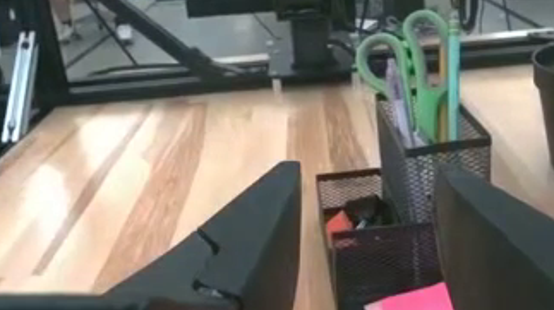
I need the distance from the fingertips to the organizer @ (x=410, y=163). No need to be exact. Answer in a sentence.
The organizer @ (x=410, y=163) lies roughly 23cm from the fingertips.

